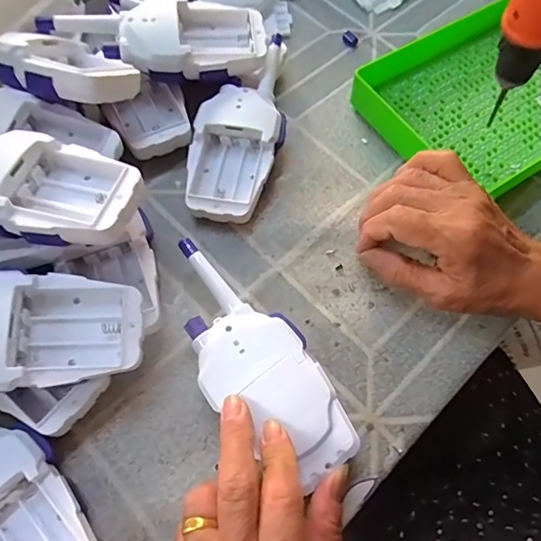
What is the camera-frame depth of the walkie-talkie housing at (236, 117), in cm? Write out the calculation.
Opposite edges: (274, 35), (239, 223)
Physical size parallel to the image plane ~ 14.8 cm
Size in pixels = sqrt((274 - 239)**2 + (223 - 35)**2) = 191 px
Focal length ~ 470 px
Depth = focal length * physical size / size in pixels = 470 * 14.8 / 191 = 36.4 cm
